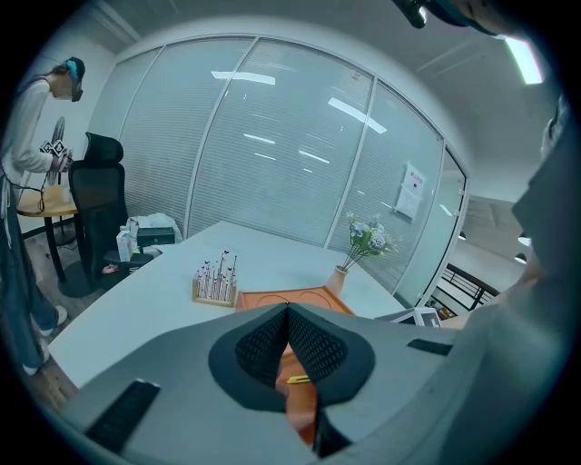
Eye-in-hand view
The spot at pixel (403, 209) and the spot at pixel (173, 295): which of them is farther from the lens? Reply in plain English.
The spot at pixel (403, 209) is farther.
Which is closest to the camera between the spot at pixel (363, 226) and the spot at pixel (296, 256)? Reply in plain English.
Looks like the spot at pixel (363, 226).
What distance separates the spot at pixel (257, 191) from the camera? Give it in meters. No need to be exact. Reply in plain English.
Looks like 0.91 m.
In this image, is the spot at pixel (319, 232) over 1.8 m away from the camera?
No.
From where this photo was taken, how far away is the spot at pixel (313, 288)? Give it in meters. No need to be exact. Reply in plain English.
That's 0.36 m.
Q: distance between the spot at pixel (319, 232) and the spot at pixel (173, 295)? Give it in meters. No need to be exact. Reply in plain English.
0.94 m or so.
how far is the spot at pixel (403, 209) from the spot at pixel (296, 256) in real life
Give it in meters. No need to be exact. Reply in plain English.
approx 1.13 m
